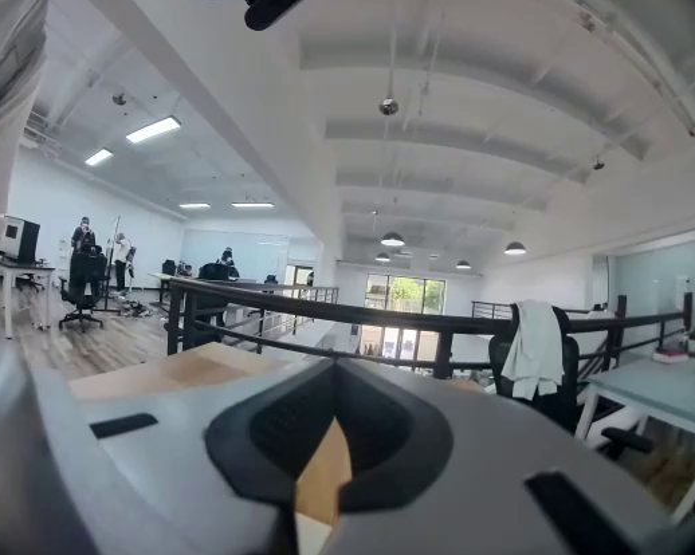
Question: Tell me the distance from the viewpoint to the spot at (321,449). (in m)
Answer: 0.36

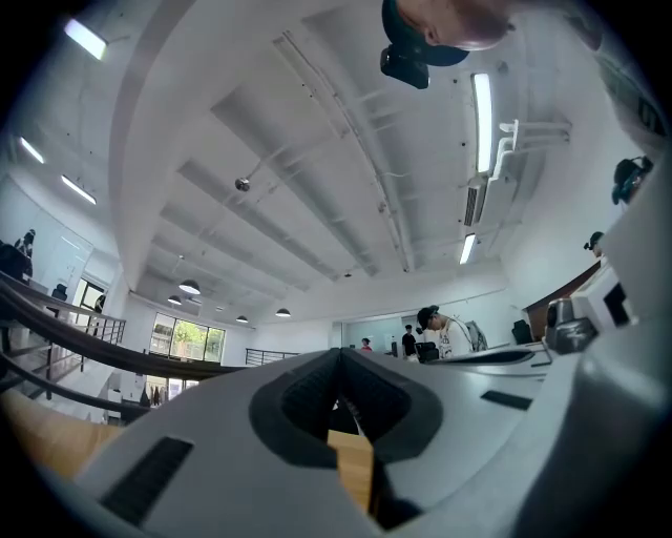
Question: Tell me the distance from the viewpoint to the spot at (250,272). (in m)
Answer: 5.14

